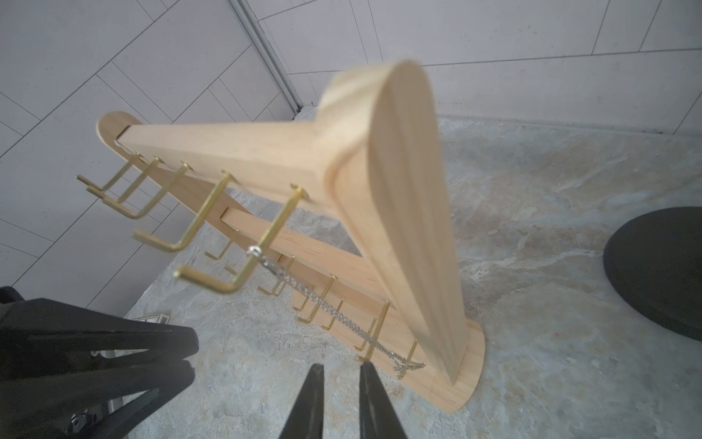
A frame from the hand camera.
What's the camera depth reading for the spot at pixel (515, 286)? Answer: 27 cm
Which sits further from the lens, the spot at pixel (64, 195) or the spot at pixel (225, 174)? Answer: the spot at pixel (64, 195)
So how far away from us is the spot at pixel (441, 68) in this picture? Answer: 41 cm
